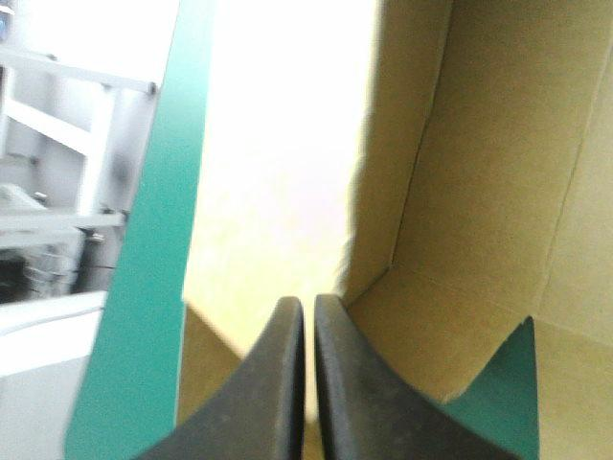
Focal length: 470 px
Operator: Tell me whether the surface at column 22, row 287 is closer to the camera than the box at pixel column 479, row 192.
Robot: No
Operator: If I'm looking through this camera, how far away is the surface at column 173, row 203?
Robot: 0.521 meters
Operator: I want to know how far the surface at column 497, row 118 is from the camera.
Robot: 0.302 meters
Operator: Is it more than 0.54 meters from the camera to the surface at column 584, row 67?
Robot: No
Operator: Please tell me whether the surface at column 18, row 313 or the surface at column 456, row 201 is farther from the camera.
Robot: The surface at column 18, row 313
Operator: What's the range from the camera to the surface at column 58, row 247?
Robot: 2.091 meters
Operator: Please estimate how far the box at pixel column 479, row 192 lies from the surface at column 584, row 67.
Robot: 0.092 meters
